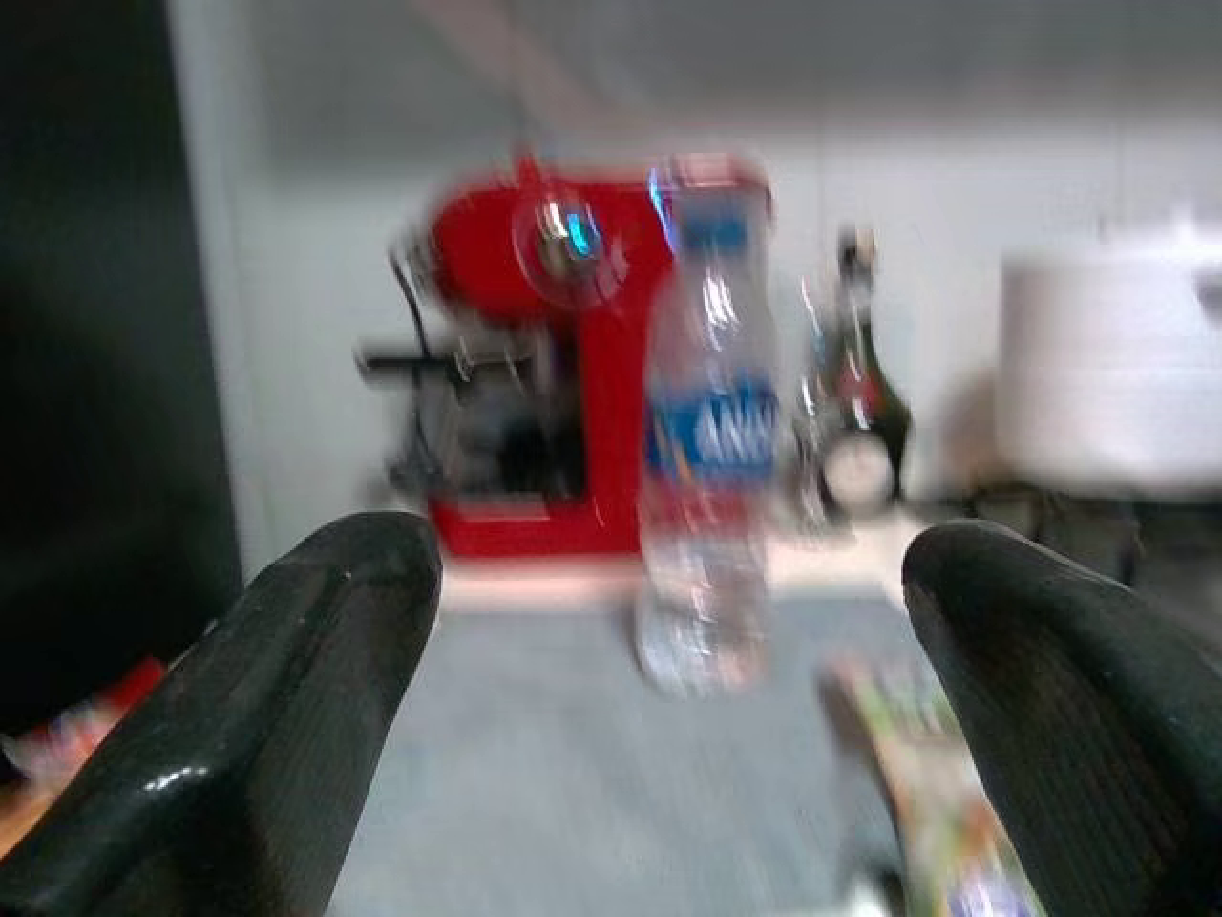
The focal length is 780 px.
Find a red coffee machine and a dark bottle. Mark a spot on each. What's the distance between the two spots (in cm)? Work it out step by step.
Red coffee machine: at (545, 262), depth ~ 50.9 cm
Dark bottle: at (863, 457), depth ~ 64.2 cm
Difference in the image plane ~ 28.1 cm
Depth difference = 64.2 - 50.9 = 13.3 cm
Distance = sqrt(difference in the image plane**2 + depth difference**2) = sqrt(28.1**2 + 13.3**2) = 31.1 cm
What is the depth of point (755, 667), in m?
0.353
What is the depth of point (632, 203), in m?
0.505
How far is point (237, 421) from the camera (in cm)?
75.4
